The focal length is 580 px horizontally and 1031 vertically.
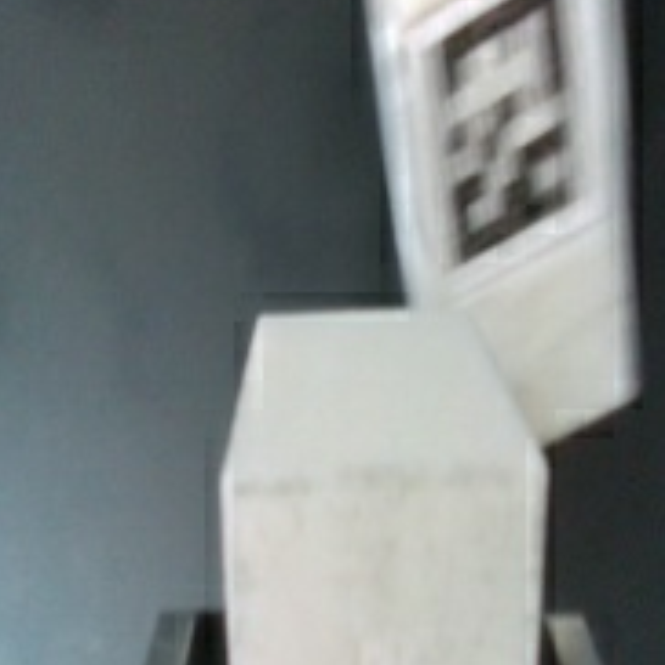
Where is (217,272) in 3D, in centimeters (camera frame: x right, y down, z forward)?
(-2.5, -0.7, 12.3)

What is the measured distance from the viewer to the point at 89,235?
0.122m

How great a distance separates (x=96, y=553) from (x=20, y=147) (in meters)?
0.054

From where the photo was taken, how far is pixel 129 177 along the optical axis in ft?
0.392

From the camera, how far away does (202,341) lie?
0.411 feet

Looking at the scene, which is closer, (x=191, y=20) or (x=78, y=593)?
(x=191, y=20)

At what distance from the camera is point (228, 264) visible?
0.403ft

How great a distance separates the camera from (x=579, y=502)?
0.441 feet

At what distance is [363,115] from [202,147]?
0.109 ft

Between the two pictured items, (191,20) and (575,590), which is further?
(575,590)

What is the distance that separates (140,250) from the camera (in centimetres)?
12.2

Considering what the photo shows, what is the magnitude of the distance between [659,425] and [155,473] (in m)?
0.114

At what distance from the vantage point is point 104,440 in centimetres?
13.0

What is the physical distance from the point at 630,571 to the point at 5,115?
0.491 feet

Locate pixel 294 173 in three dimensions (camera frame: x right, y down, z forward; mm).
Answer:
(-8, -19, 121)

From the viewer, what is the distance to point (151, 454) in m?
0.130

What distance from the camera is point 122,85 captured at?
0.117 m

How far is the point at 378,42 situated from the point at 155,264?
53mm

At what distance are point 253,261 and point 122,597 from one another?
0.185ft

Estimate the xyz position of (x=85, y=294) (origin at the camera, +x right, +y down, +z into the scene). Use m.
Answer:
(-0.053, -0.005, 0.124)

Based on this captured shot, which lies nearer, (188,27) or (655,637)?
(188,27)
